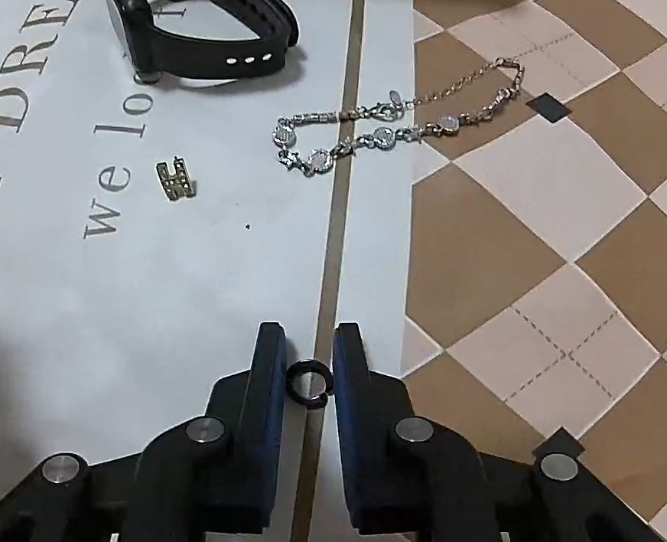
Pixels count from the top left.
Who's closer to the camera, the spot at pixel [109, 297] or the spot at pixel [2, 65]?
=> spot at pixel [109, 297]
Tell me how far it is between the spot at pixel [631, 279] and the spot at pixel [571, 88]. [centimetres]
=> 7.8
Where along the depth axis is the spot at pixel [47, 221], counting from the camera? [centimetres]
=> 13.7
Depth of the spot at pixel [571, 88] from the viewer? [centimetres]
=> 16.1
